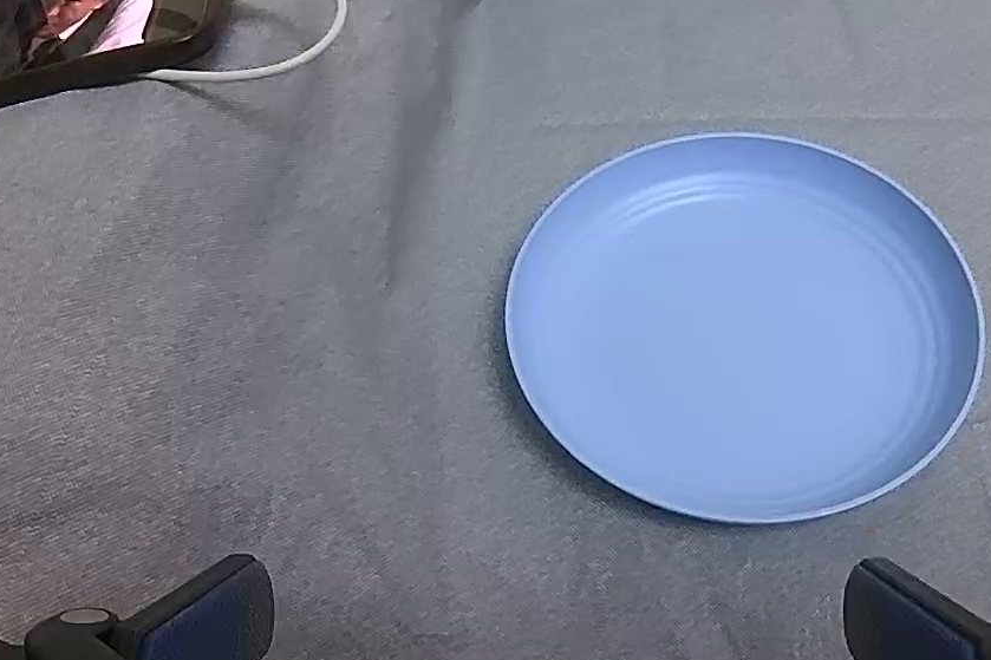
The estimated width of the blue plate at pixel x=743, y=327 is 197 mm.
The blue plate at pixel x=743, y=327 and the phone at pixel x=132, y=13 are 277 mm apart.
In camera coordinates, the grey cloth at pixel x=132, y=333 has a depth of 242 mm.
Of the phone at pixel x=132, y=13 and the blue plate at pixel x=743, y=327, the more remote from the camera is the blue plate.
